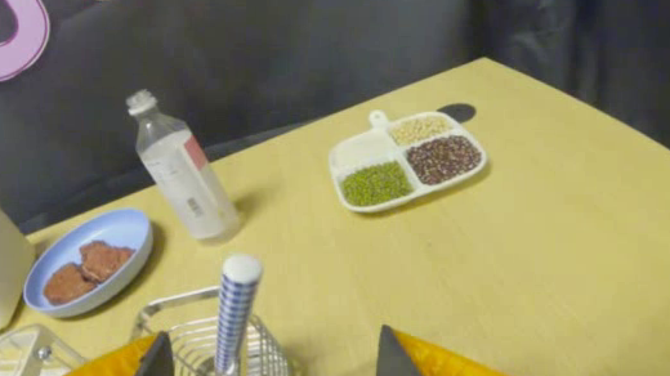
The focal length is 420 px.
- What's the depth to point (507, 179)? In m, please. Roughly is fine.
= 0.39
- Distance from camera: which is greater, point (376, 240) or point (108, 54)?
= point (108, 54)
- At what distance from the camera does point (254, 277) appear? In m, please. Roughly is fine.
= 0.14
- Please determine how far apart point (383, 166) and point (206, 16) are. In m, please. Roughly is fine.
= 0.44
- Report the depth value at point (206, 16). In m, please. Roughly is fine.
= 0.62
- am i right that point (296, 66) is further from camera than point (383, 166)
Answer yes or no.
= Yes
